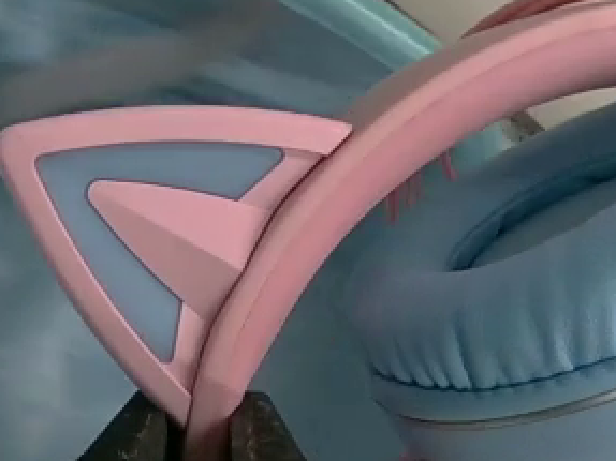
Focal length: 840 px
Check: pixel (514,26) nearer than 2.5 in to camera? no
Not the pixel distance, the real one: how far is pixel (33,138) from pixel (67,395)? Measure in inches. 9.2 in
Distance of pixel (33,138) from the lens? Measure in inches. 4.5 in
Estimate how far from the lens pixel (550,320) is. Measure in inches. 4.5 in
Can you tell if pixel (200,423) is more than 3 in away from the camera? yes
Estimate how far pixel (514,26) lies from pixel (200,423) in the physical scene. Measure in inches. 2.9 in
I'd like the distance from the camera to pixel (475,127). Measure in inches. 5.1 in
I'm wondering how far pixel (475,127) is from pixel (419,144). Measure in inches. 0.4 in
